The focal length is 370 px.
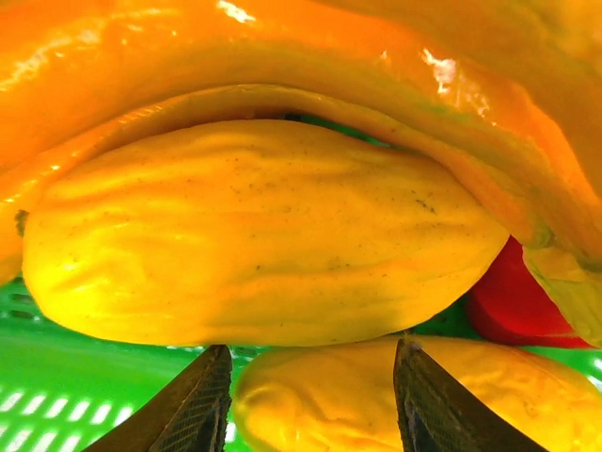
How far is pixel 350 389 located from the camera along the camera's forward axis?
0.335 ft

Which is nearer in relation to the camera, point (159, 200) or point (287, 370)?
point (159, 200)

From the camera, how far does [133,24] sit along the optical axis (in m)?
0.061

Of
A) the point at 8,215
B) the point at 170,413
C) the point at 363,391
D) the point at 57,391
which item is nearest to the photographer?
the point at 170,413

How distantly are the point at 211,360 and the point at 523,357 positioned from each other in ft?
0.333

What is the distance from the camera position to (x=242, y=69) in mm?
71

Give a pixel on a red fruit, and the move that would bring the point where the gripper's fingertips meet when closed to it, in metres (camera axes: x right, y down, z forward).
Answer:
[508,311], offset (0.066, -0.007, 0.026)

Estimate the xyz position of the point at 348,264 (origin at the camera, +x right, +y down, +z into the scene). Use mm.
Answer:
(10, 9, 88)

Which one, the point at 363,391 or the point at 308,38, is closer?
the point at 308,38

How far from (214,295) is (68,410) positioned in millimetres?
106

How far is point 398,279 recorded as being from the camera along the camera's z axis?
0.299 ft

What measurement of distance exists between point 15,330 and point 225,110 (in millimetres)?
120

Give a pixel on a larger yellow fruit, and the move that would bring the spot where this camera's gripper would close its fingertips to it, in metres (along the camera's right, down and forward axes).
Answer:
(254, 235), offset (-0.013, -0.033, -0.014)

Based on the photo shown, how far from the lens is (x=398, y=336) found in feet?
0.378

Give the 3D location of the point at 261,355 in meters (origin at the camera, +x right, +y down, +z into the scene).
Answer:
(-0.013, 0.039, 0.111)

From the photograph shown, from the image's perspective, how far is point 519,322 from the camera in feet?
0.397

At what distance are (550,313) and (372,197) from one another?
78 millimetres

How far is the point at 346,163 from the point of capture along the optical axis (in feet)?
0.277

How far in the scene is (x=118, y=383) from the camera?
5.49 inches
